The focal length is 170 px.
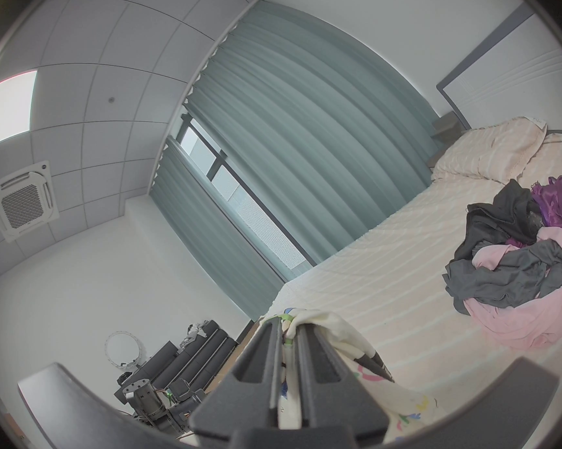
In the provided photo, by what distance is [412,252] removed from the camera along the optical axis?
565 mm

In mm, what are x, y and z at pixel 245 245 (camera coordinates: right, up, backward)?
(-431, -255, -2007)

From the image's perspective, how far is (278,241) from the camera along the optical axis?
6.317 ft

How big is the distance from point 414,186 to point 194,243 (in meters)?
2.82

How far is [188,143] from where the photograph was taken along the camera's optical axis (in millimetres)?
2070

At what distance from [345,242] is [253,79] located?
73.21 inches

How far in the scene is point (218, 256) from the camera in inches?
89.92

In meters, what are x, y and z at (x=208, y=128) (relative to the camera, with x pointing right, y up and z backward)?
(-0.846, 1.123, -1.722)

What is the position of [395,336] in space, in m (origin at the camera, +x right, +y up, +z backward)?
(0.312, -0.302, -0.344)

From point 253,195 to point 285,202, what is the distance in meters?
0.43

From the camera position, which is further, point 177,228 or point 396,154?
point 177,228

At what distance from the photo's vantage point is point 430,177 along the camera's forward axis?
1099 mm

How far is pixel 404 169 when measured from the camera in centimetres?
114.3

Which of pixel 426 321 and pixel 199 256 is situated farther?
pixel 199 256

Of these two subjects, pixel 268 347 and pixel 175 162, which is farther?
pixel 175 162

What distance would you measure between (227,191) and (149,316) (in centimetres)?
207.2

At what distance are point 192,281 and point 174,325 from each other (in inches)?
27.74

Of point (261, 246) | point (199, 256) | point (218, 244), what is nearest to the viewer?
point (261, 246)

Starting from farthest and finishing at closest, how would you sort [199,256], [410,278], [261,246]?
[199,256] > [261,246] > [410,278]

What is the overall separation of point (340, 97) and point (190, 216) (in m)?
2.33

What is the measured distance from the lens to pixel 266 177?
1.64 metres

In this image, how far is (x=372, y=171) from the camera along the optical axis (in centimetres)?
125.0

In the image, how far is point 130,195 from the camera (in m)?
2.25
